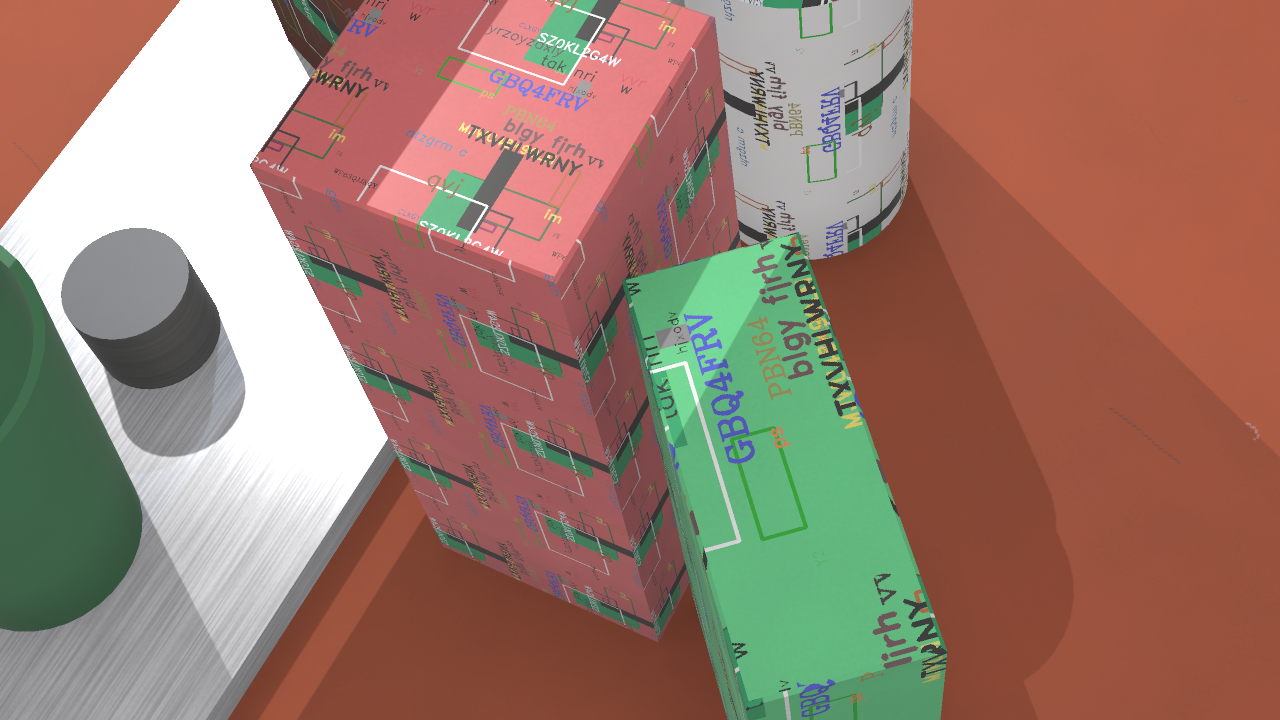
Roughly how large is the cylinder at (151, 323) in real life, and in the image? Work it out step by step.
True span ≈ 4.9 cm
Edges: (96, 240), (187, 377)
Apparent span = √((187 - 96)² + (377 - 240)²) = 164 px
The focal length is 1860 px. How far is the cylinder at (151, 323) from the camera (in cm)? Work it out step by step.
Depth = focal length · true span / apparent span = 1860 · 4.9 / 164 = 55.6 cm
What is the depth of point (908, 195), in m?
0.593
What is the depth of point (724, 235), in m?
0.445
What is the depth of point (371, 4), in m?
0.395
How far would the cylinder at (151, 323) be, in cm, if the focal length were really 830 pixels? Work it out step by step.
Depth = focal length · true span / apparent span = 830 · 4.9 / 164 = 24.8 cm
